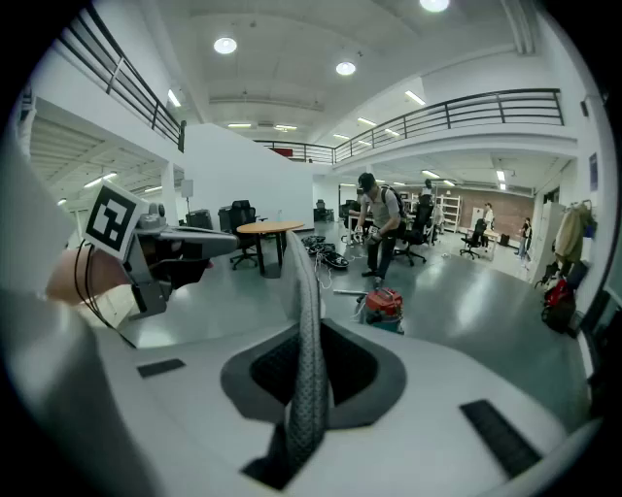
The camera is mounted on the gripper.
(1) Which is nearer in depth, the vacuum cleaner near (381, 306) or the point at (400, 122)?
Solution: the vacuum cleaner near (381, 306)
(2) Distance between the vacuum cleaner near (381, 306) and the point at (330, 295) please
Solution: roughly 0.89 m
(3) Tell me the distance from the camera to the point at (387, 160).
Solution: roughly 4.00 m
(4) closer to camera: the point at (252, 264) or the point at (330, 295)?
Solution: the point at (330, 295)
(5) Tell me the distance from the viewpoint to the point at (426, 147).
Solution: roughly 2.74 m
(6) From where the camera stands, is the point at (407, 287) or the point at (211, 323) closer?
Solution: the point at (211, 323)
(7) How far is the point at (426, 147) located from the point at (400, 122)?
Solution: roughly 1.39 m
